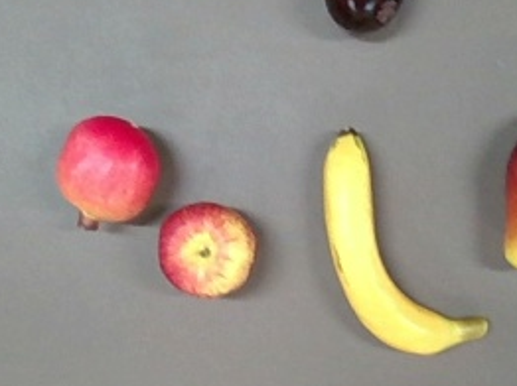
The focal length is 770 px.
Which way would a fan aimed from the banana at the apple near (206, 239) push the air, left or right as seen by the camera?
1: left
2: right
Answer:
1: left
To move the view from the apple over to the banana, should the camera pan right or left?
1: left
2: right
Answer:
2: right
